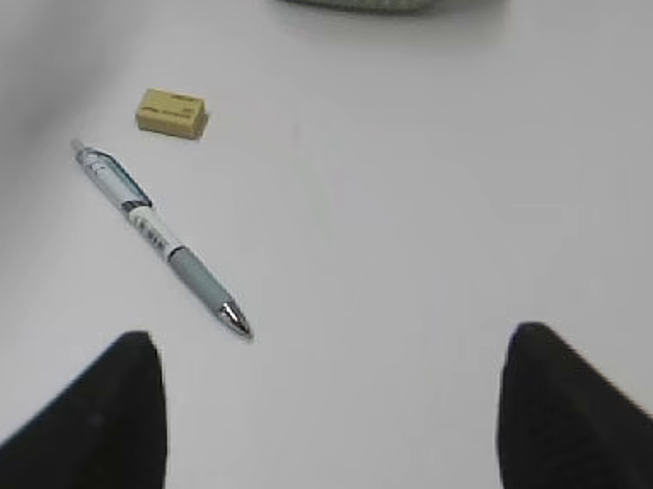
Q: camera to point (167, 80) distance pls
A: About 469 mm
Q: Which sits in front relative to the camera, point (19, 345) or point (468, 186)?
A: Point (19, 345)
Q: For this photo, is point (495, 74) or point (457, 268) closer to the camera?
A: Point (457, 268)
